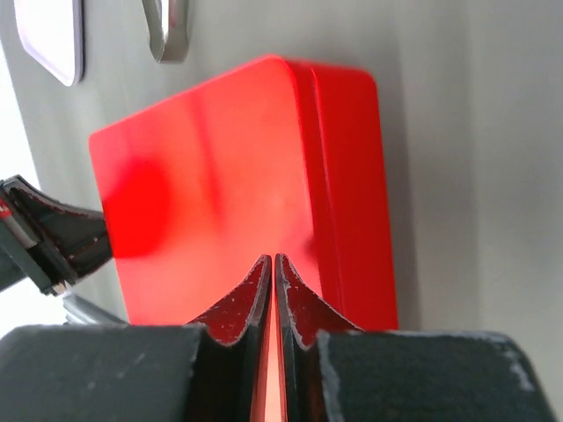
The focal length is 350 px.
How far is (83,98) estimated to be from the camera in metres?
0.459

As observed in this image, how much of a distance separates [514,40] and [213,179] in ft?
0.494

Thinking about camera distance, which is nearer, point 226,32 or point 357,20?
point 357,20

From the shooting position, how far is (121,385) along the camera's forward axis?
31 millimetres

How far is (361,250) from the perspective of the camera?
0.171 metres

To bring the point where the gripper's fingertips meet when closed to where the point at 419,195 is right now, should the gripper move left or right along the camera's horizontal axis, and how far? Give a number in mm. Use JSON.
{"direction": "right", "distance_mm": 77}

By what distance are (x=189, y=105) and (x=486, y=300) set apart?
185 millimetres

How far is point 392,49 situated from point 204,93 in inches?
3.88

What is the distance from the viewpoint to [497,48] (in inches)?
5.69

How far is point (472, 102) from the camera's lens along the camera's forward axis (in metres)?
0.155

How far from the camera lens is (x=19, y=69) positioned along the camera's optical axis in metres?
0.633

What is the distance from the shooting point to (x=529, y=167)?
0.480 ft

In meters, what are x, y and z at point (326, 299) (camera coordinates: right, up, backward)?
(0.020, -0.038, -0.153)

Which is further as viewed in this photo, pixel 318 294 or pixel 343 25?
pixel 343 25

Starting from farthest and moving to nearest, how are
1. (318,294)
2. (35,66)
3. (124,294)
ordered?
(35,66) > (124,294) > (318,294)

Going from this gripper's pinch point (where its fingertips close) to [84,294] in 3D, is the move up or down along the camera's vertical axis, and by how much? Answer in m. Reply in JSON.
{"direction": "down", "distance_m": 0.142}

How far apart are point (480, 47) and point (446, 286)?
0.117 m

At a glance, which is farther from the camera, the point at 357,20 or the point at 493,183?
the point at 357,20

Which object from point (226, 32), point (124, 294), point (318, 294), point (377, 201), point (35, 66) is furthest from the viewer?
point (35, 66)

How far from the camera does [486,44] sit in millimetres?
147

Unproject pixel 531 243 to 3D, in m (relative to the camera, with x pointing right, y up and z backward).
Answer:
(0.112, -0.013, -0.152)

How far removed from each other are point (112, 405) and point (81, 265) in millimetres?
327

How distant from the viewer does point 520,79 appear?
0.465ft

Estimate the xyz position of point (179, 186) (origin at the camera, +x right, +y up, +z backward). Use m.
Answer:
(-0.063, 0.017, -0.213)

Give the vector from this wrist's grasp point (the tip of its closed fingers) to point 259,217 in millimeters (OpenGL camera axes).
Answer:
(-7, 18, -20)

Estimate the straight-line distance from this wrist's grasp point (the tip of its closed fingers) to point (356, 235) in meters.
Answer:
0.045
